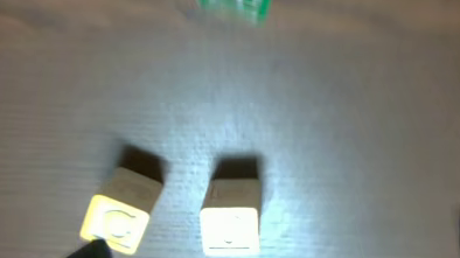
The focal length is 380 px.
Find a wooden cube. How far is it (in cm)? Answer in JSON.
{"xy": [229, 214], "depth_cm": 19.7}
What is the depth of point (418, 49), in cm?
19.8
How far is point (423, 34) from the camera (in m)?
0.195
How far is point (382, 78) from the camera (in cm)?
20.3
